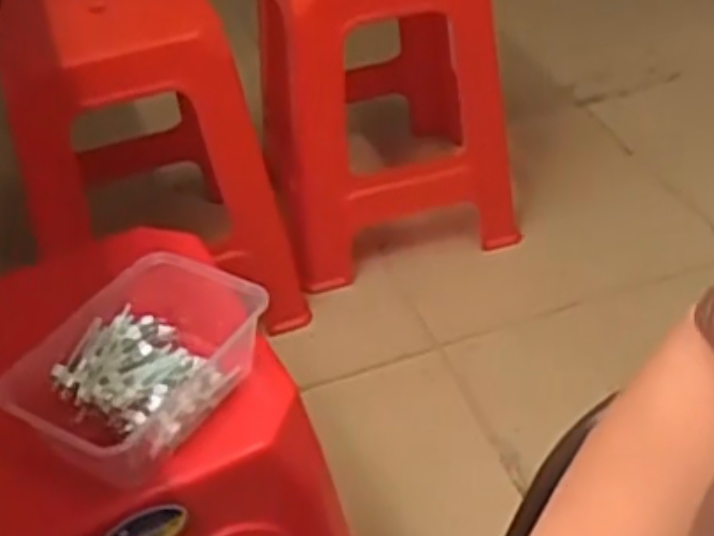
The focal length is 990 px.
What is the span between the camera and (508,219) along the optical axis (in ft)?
4.873

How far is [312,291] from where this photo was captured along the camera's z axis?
4.816 ft

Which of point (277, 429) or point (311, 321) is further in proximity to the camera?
point (311, 321)

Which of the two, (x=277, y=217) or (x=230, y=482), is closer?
(x=230, y=482)

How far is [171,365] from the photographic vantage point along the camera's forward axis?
70.1 centimetres

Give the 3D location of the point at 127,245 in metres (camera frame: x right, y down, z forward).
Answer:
(-0.200, -0.019, 0.876)

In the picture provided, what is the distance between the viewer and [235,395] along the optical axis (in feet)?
2.305

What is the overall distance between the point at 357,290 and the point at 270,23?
0.410 metres

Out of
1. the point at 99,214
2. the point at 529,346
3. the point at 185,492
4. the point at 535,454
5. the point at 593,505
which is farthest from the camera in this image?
the point at 99,214

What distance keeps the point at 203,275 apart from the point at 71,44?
609 millimetres

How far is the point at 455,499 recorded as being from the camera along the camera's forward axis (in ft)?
3.866

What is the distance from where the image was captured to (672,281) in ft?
4.862

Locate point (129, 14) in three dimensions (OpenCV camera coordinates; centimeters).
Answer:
(-27.3, -30.5, 120.1)

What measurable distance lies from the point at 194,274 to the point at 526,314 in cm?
76.1

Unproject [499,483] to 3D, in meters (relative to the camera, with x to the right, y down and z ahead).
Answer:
(0.173, 0.261, 1.203)

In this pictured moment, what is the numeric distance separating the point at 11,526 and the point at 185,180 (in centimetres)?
99.7

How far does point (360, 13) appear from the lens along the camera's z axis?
4.295 feet

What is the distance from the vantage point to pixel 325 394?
4.192 ft

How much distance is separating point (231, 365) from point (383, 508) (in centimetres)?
52.3

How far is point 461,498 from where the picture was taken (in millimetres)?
1179

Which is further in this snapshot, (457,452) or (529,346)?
(529,346)

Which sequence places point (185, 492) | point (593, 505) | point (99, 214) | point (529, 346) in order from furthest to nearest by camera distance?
point (99, 214) > point (529, 346) > point (185, 492) > point (593, 505)

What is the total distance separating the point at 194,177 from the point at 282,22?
30.4 cm
